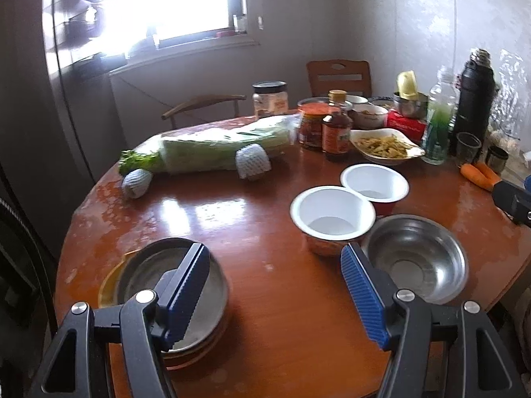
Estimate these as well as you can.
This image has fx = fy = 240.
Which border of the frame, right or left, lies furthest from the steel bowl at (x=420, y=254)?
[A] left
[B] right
A
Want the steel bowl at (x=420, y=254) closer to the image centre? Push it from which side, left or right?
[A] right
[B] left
A
